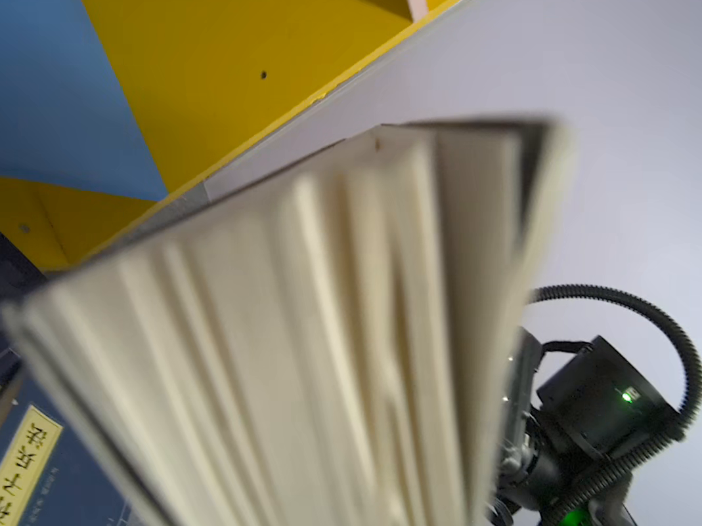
<question>How far is pixel [100, 70] from where the picture was taken in centimeters? Digits only.</question>
<answer>41.2</answer>
<question>Need depth of pixel [572, 113] from the camera. (in centimeters) Digits only.</question>
<answer>68.1</answer>
<question>Report the depth difference of pixel [664, 47] with respect to pixel [143, 179]. (in centimeters) Digits only.</question>
<answer>26.2</answer>
<question>Let me know the depth of pixel [370, 44]. (in centimeters) Digits only.</question>
<answer>36.2</answer>
